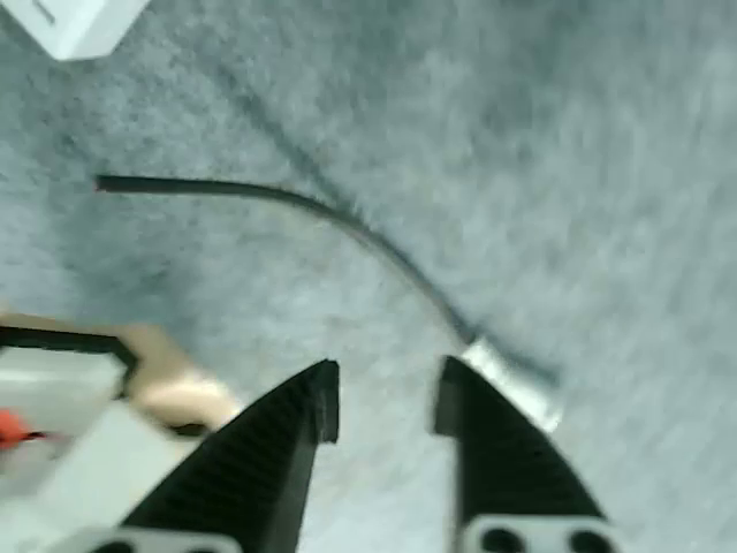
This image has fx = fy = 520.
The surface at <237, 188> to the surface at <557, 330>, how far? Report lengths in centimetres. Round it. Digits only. 12
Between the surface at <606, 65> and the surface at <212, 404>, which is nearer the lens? surface at <606, 65>
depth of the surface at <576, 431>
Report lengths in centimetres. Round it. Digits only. 20
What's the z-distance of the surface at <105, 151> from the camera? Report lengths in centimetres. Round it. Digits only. 17
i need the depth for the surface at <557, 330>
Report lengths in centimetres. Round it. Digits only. 18
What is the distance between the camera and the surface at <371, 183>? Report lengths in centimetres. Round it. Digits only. 16
